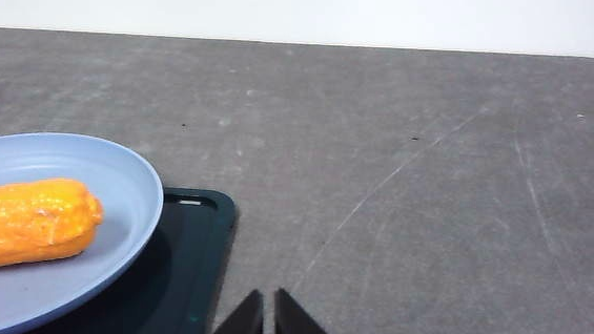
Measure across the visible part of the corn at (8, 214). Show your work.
True size: about 4.4 cm
Opposite edges: (5, 185), (14, 262)
Size in the image = sqrt((14 - 5)^2 + (262 - 185)^2) = 78 px
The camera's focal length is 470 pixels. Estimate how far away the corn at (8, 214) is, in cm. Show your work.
Depth = focal length * true size / size in the image = 470 * 4.4 / 78 = 26.5 cm
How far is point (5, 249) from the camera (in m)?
0.262
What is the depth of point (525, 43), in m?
0.676
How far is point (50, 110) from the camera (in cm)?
48.9
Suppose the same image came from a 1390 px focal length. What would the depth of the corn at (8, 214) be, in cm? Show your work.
Depth = focal length * true size / size in the image = 1390 * 4.4 / 78 = 78.4 cm
